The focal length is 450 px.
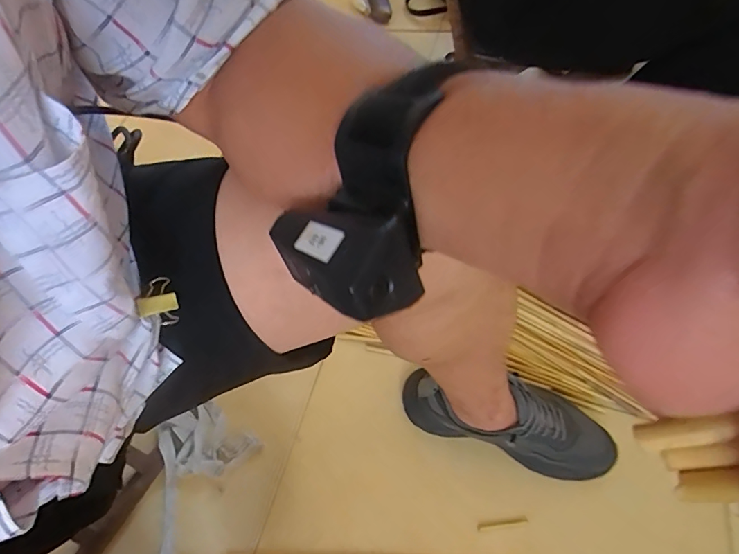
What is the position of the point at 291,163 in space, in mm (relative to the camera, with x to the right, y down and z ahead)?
(-36, -53, 206)

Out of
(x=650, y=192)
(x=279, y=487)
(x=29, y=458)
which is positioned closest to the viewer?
(x=650, y=192)

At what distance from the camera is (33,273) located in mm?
206

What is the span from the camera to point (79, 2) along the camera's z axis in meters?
0.195

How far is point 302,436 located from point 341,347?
145mm

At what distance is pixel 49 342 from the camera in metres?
0.231

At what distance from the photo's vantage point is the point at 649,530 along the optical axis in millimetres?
607

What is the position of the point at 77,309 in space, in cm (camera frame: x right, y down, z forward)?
(-15.2, 1.7, 22.8)

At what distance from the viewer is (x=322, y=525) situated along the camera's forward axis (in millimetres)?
589

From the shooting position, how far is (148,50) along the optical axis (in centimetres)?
21.6

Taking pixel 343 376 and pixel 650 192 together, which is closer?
pixel 650 192

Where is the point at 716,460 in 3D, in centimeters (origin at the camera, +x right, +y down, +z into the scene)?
(9.1, 4.8, 12.1)

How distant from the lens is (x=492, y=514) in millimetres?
611

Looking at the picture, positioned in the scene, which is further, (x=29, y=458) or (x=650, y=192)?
(x=29, y=458)

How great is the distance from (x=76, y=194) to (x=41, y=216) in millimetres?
18

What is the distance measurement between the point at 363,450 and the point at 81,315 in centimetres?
49.8

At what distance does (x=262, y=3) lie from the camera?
22.9 cm

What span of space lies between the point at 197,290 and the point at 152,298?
0.065 m

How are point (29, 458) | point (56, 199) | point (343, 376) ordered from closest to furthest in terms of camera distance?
point (56, 199), point (29, 458), point (343, 376)

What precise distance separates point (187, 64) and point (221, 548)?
57.9cm

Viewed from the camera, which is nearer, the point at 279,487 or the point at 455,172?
the point at 455,172

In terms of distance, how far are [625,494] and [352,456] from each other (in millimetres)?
377

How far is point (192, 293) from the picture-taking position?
357 millimetres
